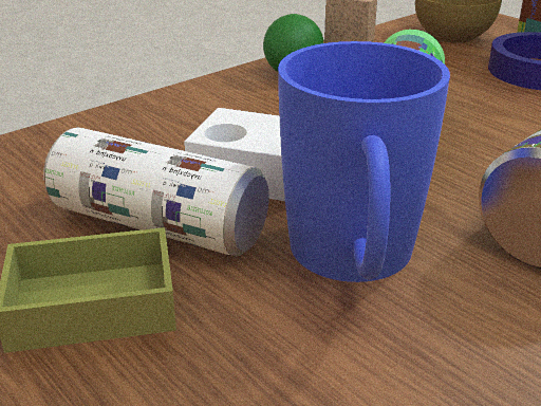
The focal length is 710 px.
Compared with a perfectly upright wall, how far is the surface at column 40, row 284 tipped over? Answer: 90 degrees
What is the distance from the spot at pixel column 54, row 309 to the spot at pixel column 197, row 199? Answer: 3.9 in
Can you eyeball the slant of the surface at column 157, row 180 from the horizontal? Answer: 43 degrees
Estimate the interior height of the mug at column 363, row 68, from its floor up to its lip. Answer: 4.2 in
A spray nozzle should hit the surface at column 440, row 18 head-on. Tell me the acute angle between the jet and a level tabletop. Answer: 12 degrees
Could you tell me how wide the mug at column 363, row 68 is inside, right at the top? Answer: 3.2 in
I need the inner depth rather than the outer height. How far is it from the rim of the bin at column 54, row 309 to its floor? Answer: 0.9 in
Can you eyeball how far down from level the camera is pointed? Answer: 31 degrees
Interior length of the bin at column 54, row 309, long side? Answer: 3.1 in
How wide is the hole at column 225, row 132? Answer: 1.2 in
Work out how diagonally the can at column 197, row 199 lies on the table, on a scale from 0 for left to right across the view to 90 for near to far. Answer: 25 degrees
